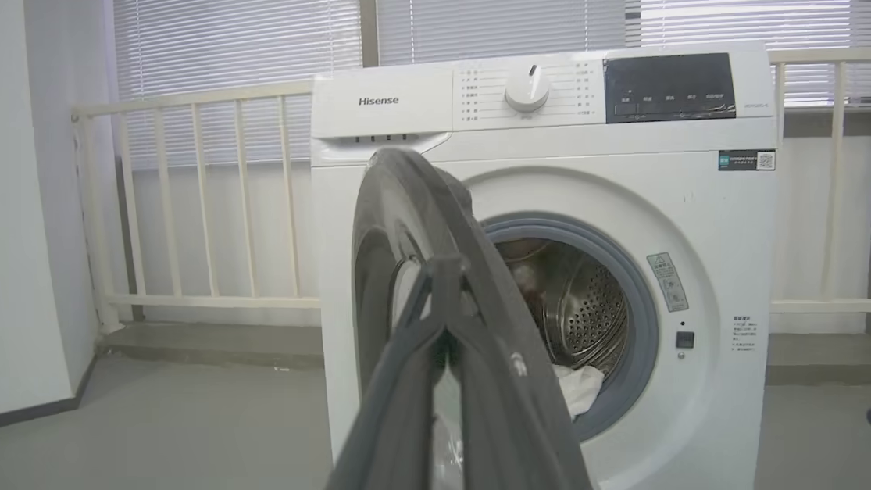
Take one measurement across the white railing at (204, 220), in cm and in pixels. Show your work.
Actual size ≈ 88.2 cm
Edges: (191, 93), (213, 306)
Apparent size = sqrt((213 - 191)^2 + (306 - 93)^2) = 214 px
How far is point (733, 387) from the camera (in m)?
0.487
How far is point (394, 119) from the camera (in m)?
0.525
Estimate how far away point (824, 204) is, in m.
1.372
